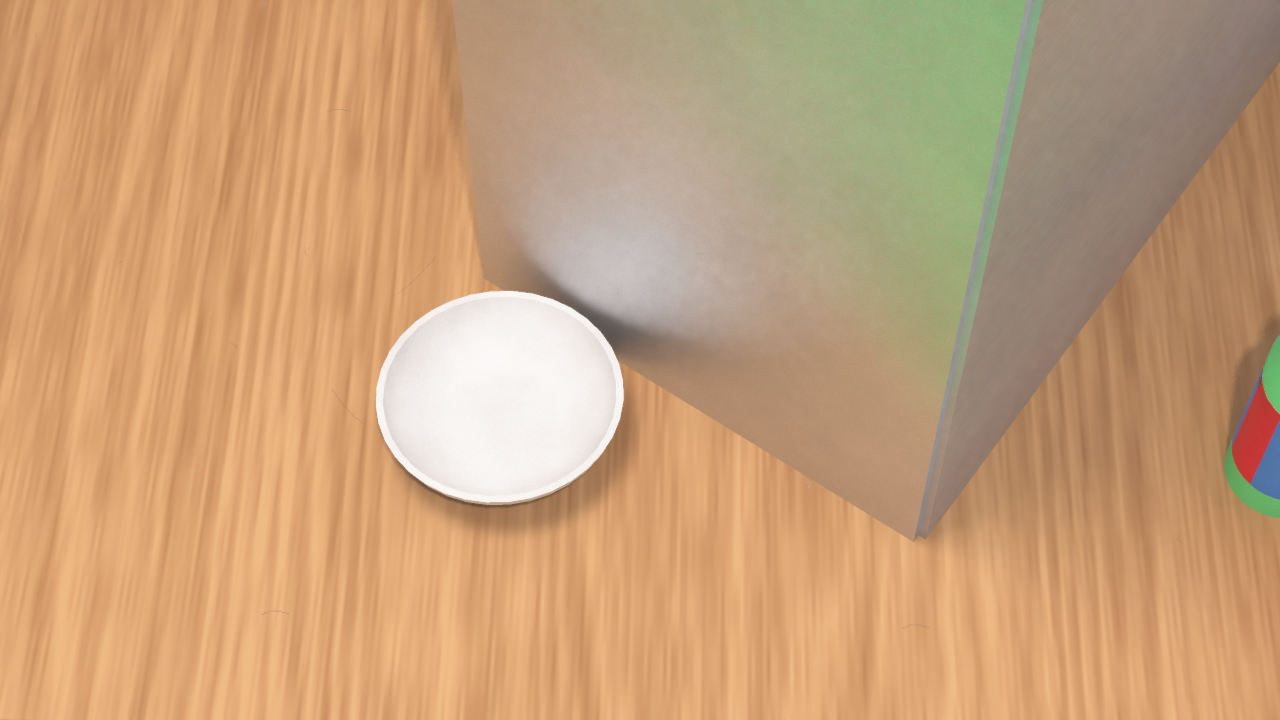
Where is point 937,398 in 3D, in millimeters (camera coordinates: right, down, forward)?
(111, 14, 838)

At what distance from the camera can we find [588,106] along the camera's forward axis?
84.2 cm

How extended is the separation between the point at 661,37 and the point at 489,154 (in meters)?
0.16

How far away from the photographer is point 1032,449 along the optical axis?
95.6 centimetres

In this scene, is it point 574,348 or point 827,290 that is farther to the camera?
point 574,348

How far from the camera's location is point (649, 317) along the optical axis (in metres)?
0.93

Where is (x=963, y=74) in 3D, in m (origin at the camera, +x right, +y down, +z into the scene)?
(0.100, -0.088, 0.690)

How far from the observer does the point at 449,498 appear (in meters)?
0.94

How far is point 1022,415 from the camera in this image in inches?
37.98

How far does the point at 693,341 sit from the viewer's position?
92.5 cm

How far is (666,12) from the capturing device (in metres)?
0.77

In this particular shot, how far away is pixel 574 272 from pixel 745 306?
9.9 cm

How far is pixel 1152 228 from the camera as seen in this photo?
1008mm

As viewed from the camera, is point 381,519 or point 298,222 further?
point 298,222

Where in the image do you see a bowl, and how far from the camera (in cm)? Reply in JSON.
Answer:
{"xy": [499, 397], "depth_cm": 96.6}

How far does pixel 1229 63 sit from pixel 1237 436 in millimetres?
161

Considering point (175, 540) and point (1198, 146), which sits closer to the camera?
point (175, 540)

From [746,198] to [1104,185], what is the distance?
0.485 feet
